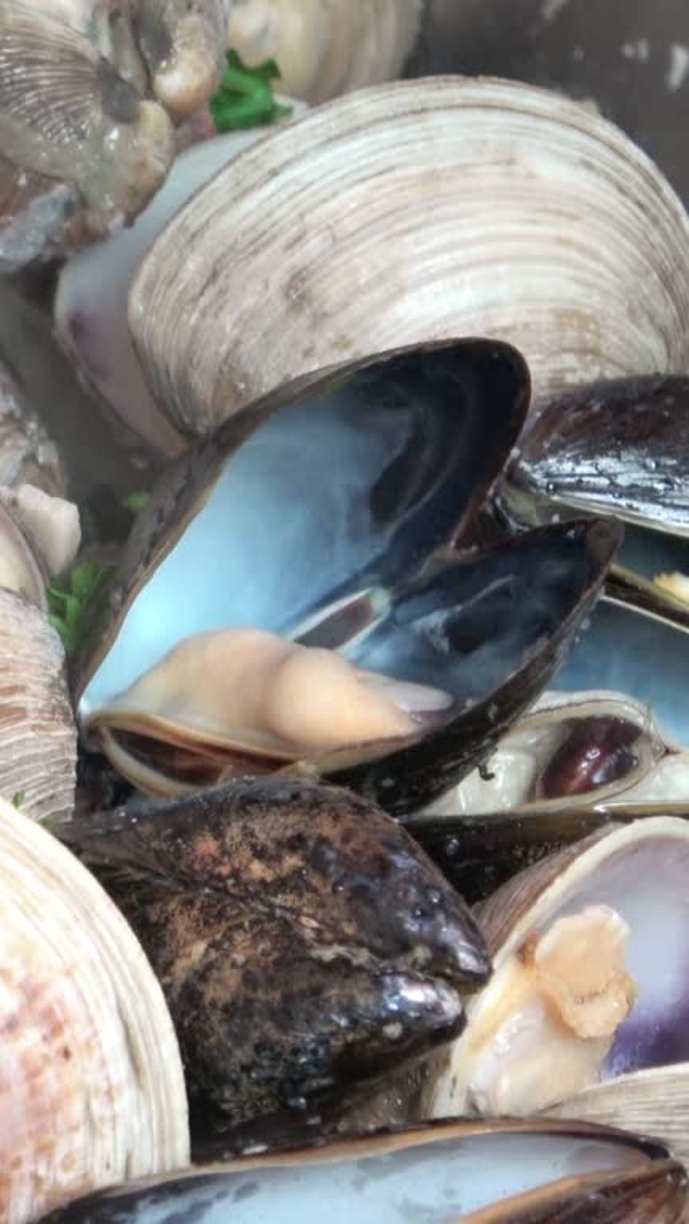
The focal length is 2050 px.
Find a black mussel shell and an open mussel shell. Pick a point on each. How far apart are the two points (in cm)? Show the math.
Black mussel shell: pixel (287, 937), depth ≈ 17.0 cm
Open mussel shell: pixel (338, 590), depth ≈ 22.2 cm
Offset across the image ≈ 3.0 cm
Depth offset = 22.2 - 17.0 = 5.2 cm
Total distance = sqrt(offset across the image^2 + depth offset^2) = sqrt(3.0^2 + 5.2^2) = 6.0 cm
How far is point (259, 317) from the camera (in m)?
0.221
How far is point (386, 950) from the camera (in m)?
0.168
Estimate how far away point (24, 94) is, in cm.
21.3
